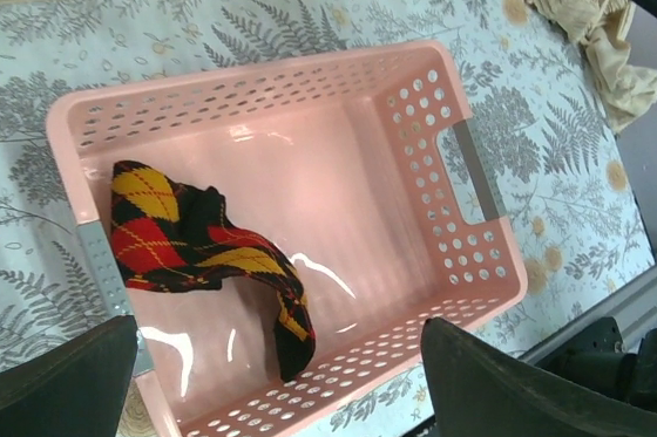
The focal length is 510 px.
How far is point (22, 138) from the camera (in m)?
0.31
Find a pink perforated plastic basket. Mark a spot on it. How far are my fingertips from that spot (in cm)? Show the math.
Where the fingertips would meet: at (280, 326), depth ≈ 14.9 cm
Pink perforated plastic basket: at (304, 131), depth ≈ 41.0 cm
Forward = object depth − fingertip depth = 41.0 − 14.9 = 26.1 cm
Right of the fingertips ≈ 1.5 cm
Down from the fingertips ≈ -12.6 cm
Total distance = √(forward² + right² + down²) = √(26.1² + 1.5² + (-12.6)²) = 29.0 cm
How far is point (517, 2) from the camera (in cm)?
57.2
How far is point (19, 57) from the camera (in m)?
0.32
